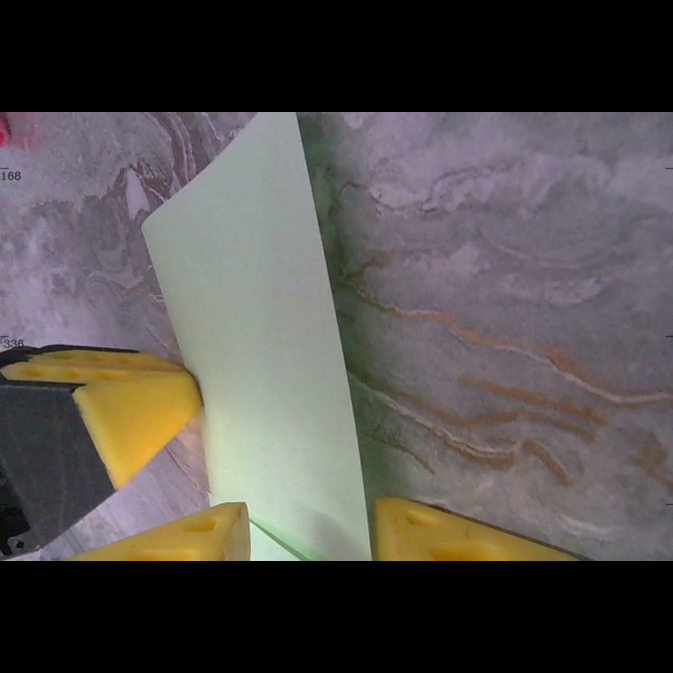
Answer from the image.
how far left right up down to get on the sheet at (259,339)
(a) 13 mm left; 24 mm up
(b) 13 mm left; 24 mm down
(a) 13 mm left; 24 mm up
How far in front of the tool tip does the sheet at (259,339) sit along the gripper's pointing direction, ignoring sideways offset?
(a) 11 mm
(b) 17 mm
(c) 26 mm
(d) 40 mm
(d) 40 mm
